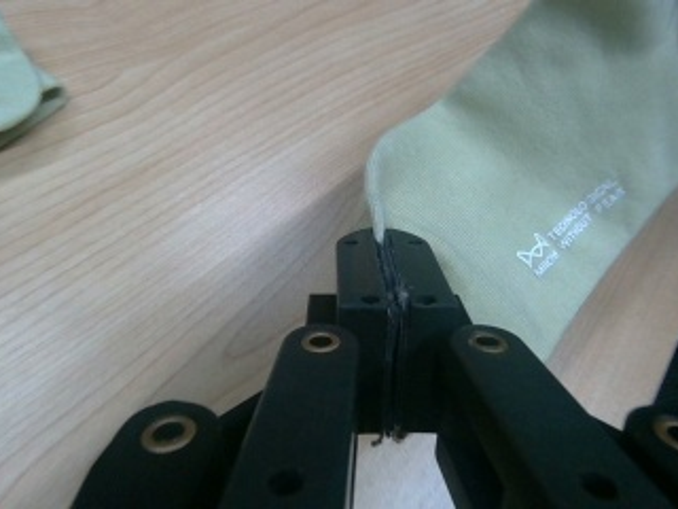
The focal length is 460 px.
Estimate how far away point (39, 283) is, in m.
0.150
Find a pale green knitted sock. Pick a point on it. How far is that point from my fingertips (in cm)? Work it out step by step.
Where the fingertips would meet: pixel (374, 285), depth ≈ 11.4 cm
Pale green knitted sock: pixel (530, 172), depth ≈ 15.9 cm
Ahead = object depth − fingertip depth = 15.9 − 11.4 = 4.5 cm
Right of the fingertips ≈ 5.8 cm
Down from the fingertips ≈ -3.6 cm
Straight-line distance = √(ahead² + right² + down²) = √(4.5² + 5.8² + (-3.6)²) = 8.2 cm
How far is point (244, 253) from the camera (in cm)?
17.4
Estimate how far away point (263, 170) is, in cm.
19.7
